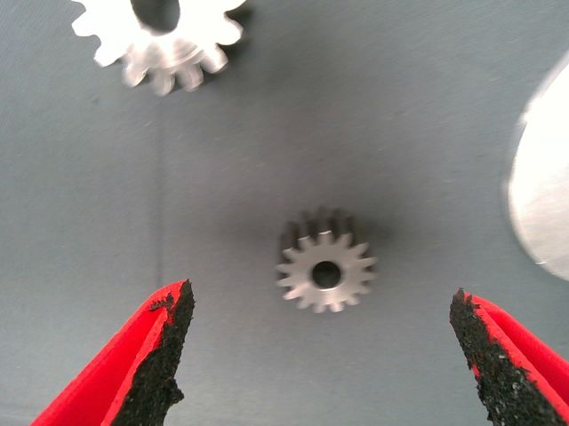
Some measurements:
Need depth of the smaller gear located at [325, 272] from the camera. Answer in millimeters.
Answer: 156
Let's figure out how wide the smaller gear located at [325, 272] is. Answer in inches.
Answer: 1.5
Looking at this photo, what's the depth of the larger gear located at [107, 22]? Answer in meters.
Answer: 0.103
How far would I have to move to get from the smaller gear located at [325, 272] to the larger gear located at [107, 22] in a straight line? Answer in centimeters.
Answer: 12.1
